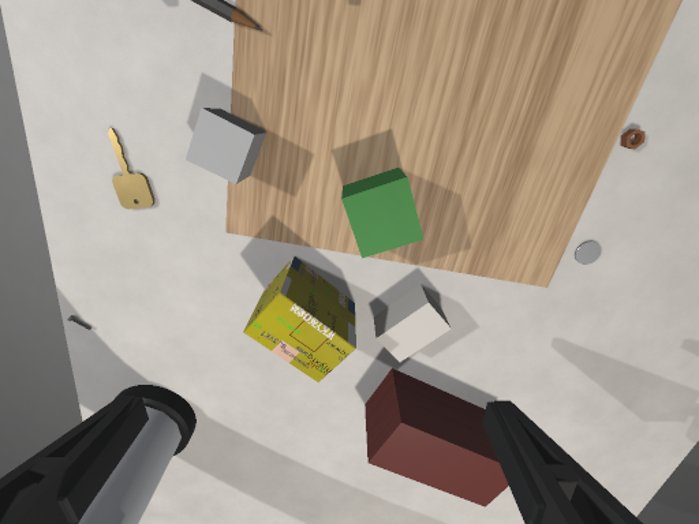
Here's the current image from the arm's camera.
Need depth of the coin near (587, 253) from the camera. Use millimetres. 292 millimetres
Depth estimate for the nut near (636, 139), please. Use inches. 10.0 inches
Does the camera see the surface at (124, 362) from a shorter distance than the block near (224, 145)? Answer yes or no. no
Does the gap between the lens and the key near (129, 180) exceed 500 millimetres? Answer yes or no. no
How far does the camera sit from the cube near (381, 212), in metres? 0.232 metres
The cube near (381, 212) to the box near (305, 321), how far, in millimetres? 94 millimetres
